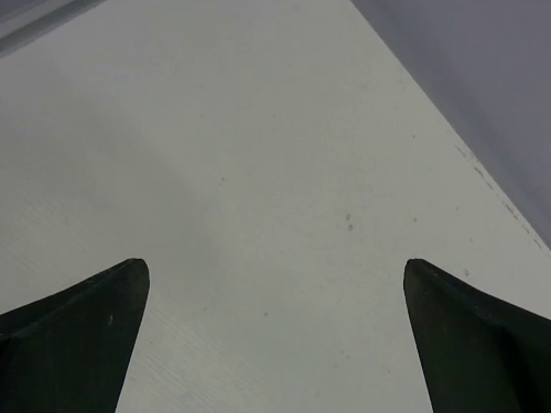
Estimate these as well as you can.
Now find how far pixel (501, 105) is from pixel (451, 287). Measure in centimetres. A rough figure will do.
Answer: 53 cm.
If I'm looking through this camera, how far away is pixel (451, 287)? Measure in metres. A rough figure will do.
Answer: 0.11 m.
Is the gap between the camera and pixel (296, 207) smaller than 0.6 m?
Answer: Yes.
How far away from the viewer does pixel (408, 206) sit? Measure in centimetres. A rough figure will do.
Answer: 49 cm.
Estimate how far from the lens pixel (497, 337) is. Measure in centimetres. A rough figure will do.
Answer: 8 cm.
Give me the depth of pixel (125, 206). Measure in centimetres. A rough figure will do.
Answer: 34 cm.
